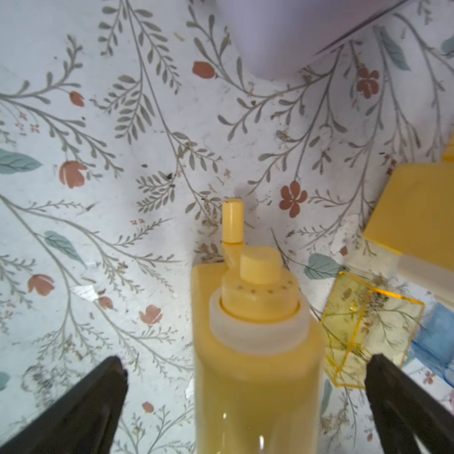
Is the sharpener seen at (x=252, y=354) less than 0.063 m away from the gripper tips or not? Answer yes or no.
Yes.
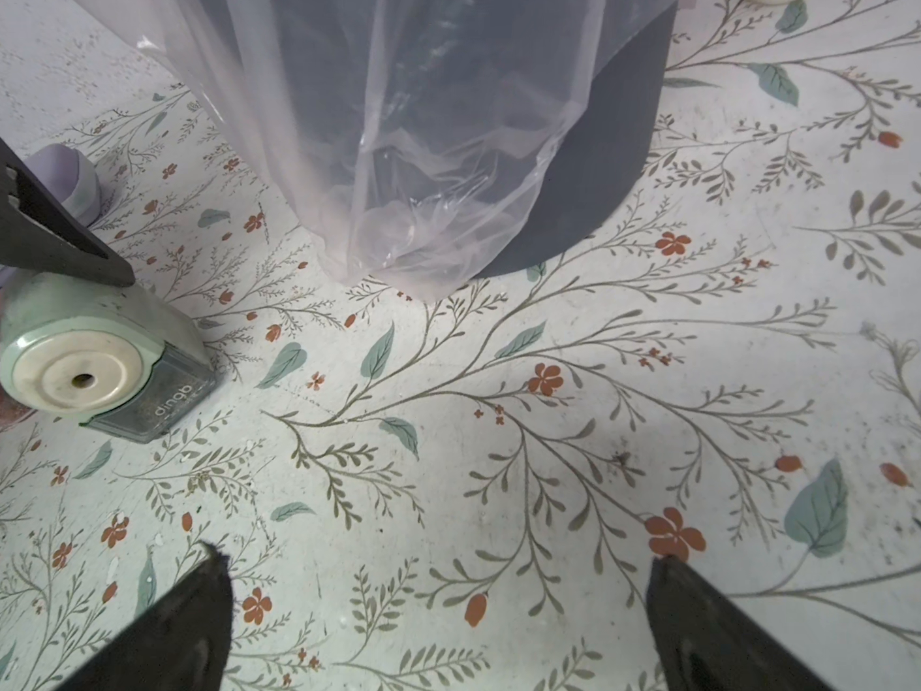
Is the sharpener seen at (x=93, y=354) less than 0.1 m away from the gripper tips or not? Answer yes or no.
No.
